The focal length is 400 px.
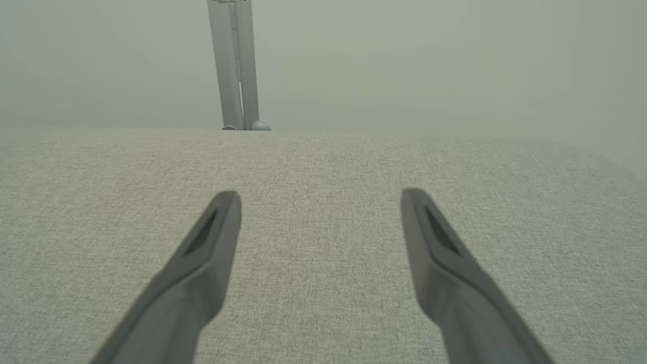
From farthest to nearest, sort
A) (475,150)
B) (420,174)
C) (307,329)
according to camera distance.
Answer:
(475,150) → (420,174) → (307,329)

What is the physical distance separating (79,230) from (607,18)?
827 millimetres

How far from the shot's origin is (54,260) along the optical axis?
0.876ft

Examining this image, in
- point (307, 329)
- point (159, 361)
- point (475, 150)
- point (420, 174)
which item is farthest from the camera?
point (475, 150)

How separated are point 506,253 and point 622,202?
160mm

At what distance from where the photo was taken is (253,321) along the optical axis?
23.4 cm

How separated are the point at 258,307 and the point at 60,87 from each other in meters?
0.750

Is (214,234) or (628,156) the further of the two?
(628,156)

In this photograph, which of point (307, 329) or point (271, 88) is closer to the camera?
point (307, 329)

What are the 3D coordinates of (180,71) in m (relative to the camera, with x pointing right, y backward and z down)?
(-0.271, -0.740, -0.208)

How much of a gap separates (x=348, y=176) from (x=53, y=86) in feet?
2.295

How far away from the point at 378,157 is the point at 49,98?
719 millimetres

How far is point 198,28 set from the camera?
697 millimetres

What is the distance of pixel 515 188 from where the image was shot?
37.2cm

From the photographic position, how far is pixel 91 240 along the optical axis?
0.283 metres

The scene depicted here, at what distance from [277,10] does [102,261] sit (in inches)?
21.94

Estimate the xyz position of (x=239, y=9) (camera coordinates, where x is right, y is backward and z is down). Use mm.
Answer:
(-148, -692, -303)

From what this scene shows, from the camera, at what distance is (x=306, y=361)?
21.6cm

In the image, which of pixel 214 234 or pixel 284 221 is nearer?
pixel 214 234

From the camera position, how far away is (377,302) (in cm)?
25.0

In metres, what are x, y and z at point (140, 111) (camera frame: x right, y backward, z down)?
(-0.367, -0.783, -0.140)

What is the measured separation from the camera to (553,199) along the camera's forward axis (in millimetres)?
359

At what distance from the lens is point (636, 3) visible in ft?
2.174
